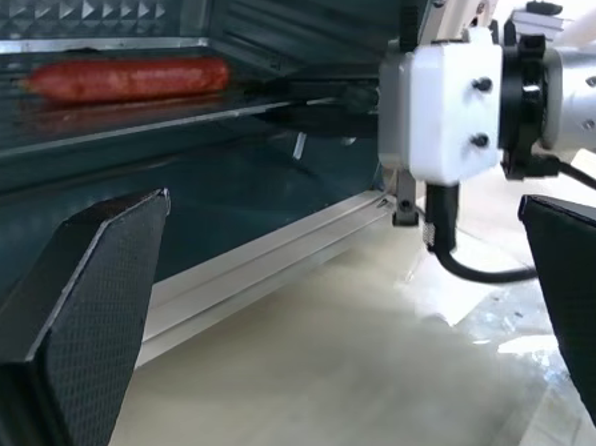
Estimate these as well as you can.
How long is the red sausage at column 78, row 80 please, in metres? around 0.107 m
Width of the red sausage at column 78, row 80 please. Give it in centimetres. around 2.1 cm
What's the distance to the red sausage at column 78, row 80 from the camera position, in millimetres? around 260 mm
